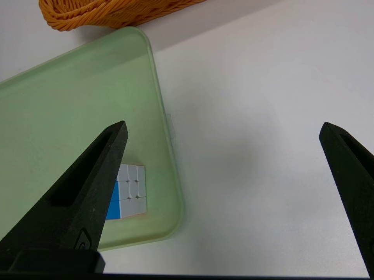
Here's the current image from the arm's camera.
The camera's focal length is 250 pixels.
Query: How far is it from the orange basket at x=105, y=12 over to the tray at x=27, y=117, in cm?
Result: about 22.1 cm
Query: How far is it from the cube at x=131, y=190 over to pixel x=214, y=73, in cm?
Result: about 16.2 cm
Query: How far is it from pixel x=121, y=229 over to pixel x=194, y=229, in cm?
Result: about 9.3 cm
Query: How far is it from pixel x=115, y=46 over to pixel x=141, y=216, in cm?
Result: about 22.6 cm
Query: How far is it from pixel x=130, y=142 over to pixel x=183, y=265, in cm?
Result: about 15.8 cm
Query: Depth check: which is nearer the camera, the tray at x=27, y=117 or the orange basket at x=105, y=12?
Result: the orange basket
